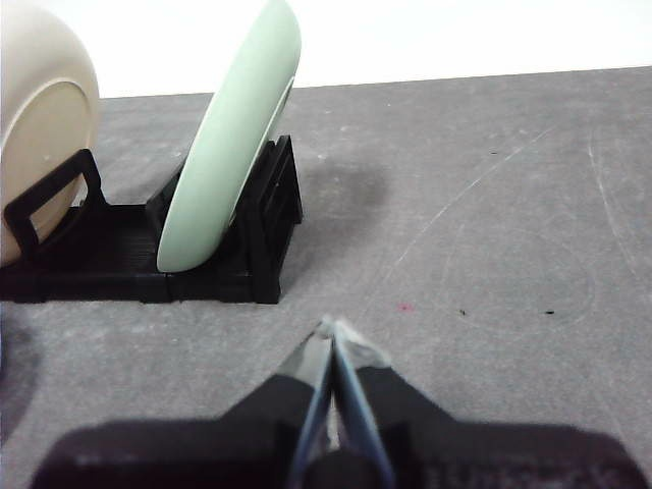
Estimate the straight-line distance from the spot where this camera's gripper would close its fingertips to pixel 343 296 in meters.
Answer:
0.188

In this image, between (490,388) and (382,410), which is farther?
(490,388)

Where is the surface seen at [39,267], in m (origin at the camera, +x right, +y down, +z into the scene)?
(-0.220, 0.018, 0.345)

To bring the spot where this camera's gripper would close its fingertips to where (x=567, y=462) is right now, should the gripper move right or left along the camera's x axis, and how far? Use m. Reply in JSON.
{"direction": "right", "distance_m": 0.027}

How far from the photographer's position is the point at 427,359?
0.269 metres

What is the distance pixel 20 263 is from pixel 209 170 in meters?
0.208

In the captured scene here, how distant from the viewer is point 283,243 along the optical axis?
36.2 centimetres

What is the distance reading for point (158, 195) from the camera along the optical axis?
0.310 m

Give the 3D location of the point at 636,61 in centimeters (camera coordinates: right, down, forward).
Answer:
(44.3, -26.7, 67.3)

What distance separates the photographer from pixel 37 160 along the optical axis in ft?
1.082

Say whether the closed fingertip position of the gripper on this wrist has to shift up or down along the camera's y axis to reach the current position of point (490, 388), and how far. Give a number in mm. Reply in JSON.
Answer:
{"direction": "down", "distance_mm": 52}

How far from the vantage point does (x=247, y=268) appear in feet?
1.042

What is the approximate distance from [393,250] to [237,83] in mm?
184

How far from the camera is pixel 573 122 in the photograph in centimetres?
52.9

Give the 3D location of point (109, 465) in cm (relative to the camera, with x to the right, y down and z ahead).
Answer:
(-2.5, 2.5, 5.2)

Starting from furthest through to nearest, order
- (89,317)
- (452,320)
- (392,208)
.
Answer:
(392,208) → (89,317) → (452,320)

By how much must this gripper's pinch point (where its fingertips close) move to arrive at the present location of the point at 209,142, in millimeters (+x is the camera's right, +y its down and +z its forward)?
(-61, -76, 93)

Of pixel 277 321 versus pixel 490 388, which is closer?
pixel 490 388

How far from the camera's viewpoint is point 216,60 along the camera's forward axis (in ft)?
2.489

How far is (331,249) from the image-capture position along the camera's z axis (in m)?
0.370

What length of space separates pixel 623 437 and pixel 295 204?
0.913 feet

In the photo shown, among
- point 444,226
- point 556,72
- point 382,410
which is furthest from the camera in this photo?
point 556,72

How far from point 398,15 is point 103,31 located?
18.85 inches

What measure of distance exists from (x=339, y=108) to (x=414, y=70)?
16.1 centimetres

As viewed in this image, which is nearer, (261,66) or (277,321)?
(261,66)

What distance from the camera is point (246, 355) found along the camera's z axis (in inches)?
11.20

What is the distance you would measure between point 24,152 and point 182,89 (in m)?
0.527
